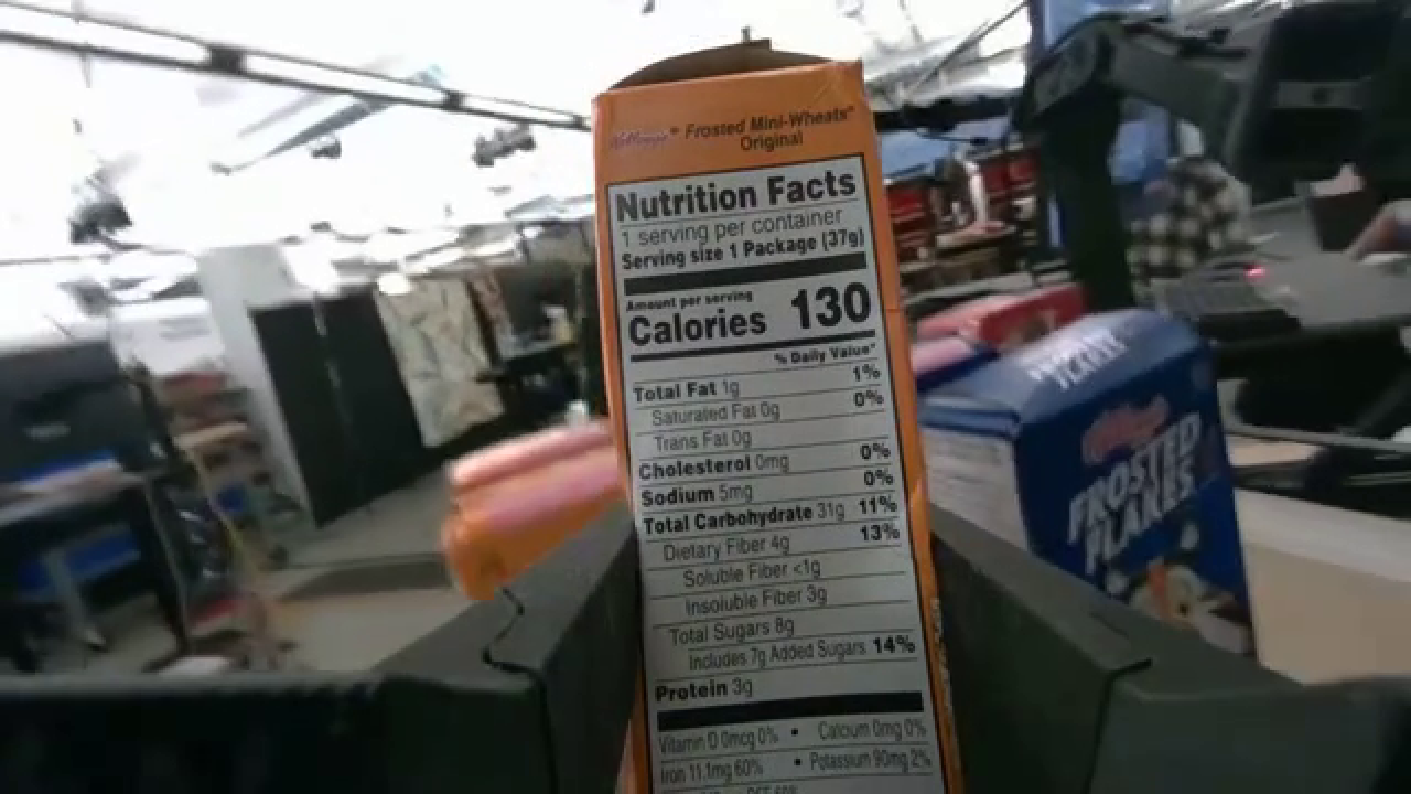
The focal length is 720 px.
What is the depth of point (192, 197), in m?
4.253
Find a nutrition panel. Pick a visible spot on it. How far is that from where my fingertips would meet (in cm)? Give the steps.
Where the fingertips would meet: pixel (778, 528), depth ~ 11.0 cm
Nutrition panel: pixel (759, 398), depth ~ 9.2 cm
Forward = object depth - fingertip depth = 9.2 - 11.0 = -1.8 cm
Right of the fingertips ~ -0.4 cm
Down from the fingertips ~ -2.0 cm
Straight-line distance = sqrt(forward**2 + right**2 + down**2) = sqrt((-1.8)**2 + (-0.4)**2 + (-2.0)**2) = 2.7 cm
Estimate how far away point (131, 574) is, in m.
3.538
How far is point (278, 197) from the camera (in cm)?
449.8
